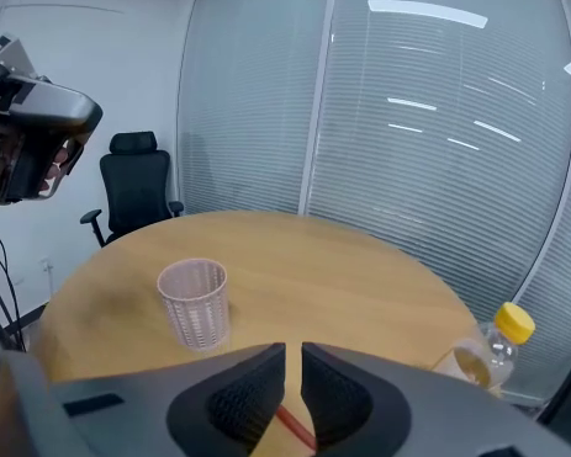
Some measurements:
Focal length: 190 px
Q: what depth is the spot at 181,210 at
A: 109.6 centimeters.
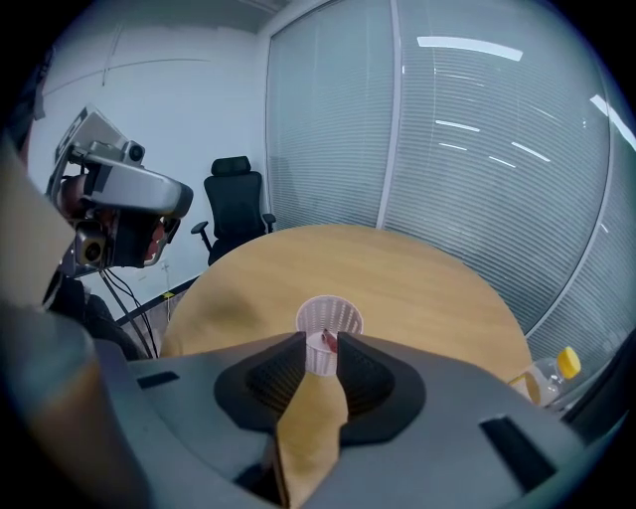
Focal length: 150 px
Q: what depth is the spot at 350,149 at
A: 71.0 centimeters.
